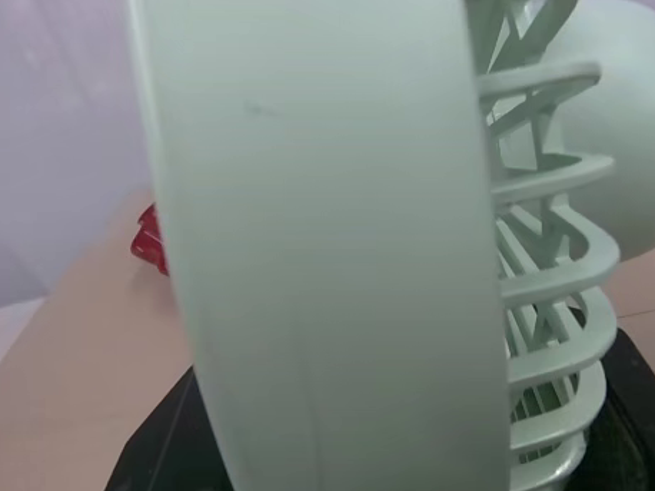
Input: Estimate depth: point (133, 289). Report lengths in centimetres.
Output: 44.6 centimetres.
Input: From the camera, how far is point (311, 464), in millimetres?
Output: 61 millimetres.
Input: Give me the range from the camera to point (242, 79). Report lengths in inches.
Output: 2.2 inches.
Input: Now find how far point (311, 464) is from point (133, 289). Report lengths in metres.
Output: 0.413 metres.
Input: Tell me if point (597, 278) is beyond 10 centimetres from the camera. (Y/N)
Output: N.
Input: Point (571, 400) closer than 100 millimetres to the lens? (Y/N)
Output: Y.
